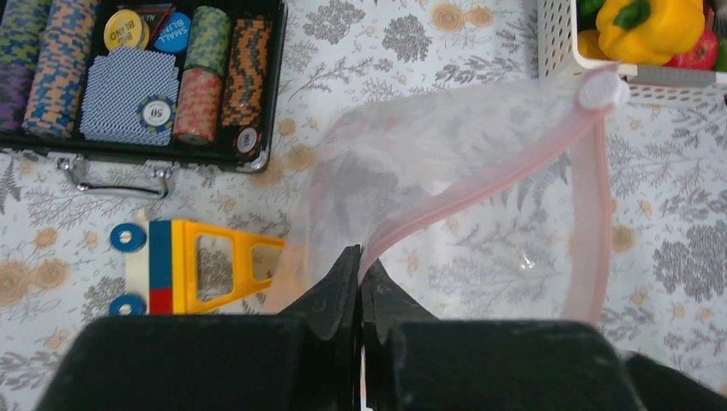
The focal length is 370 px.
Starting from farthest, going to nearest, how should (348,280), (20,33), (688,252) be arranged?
(688,252), (20,33), (348,280)

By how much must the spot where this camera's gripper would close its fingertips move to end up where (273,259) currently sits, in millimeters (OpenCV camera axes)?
(-95, 33, 238)

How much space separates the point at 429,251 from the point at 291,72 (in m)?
0.257

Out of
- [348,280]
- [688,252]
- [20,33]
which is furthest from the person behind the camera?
[688,252]

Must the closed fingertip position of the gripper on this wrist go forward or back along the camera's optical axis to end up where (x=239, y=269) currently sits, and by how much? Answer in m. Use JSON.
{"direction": "forward", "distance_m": 0.209}

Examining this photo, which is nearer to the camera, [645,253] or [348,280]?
[348,280]

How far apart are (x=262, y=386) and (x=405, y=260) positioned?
370 mm

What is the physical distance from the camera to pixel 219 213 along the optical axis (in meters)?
0.393

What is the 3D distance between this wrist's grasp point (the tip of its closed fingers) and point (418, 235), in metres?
0.257

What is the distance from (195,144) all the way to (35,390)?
11.22 inches

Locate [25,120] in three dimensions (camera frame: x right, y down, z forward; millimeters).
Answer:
(-329, -86, 353)

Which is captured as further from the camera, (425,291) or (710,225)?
(710,225)

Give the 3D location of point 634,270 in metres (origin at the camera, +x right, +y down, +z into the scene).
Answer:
(0.301, 0.068, 0.407)

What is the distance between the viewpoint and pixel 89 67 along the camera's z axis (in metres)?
0.389

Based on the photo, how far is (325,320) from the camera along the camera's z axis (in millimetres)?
77

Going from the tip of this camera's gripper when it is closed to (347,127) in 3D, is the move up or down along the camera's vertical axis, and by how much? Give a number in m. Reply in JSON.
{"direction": "up", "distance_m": 0.110}

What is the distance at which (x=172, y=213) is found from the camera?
39.0 centimetres

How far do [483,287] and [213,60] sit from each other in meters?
0.370

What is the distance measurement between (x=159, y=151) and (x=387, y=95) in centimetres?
24.9

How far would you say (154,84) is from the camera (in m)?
0.384

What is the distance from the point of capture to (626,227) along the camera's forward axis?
1.360 ft

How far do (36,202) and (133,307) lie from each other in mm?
186

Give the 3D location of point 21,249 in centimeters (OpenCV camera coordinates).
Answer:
(-35.5, 4.2, 37.7)

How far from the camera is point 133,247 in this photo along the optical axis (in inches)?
12.81

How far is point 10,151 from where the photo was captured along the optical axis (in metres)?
0.359

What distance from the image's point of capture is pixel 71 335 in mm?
366
